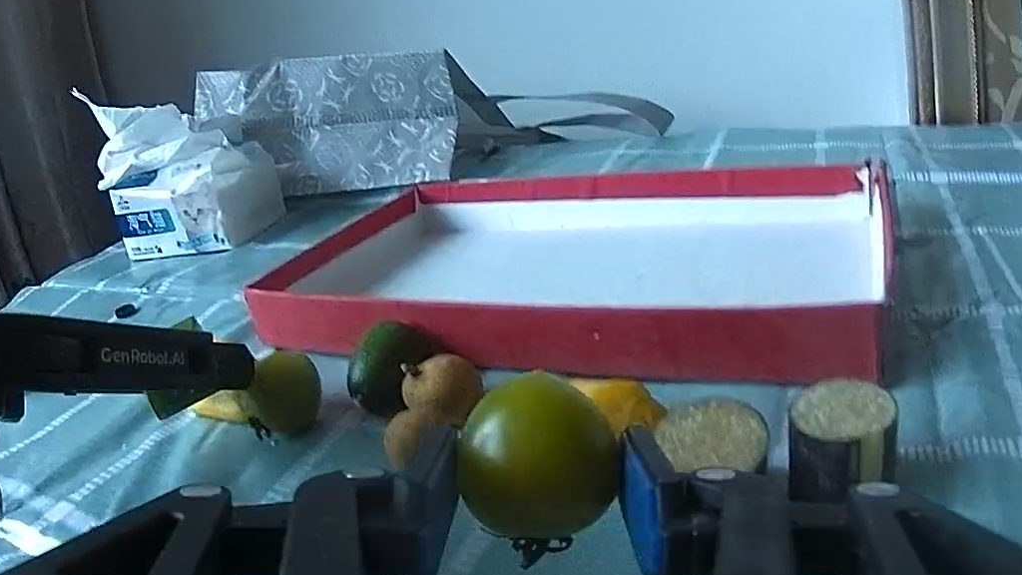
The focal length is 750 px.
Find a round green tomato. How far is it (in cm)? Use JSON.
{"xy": [539, 457], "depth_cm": 12.3}
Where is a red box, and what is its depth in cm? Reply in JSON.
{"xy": [564, 327], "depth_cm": 30.1}
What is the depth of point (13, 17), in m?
0.885
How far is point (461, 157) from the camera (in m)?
0.660
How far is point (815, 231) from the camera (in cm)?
41.1
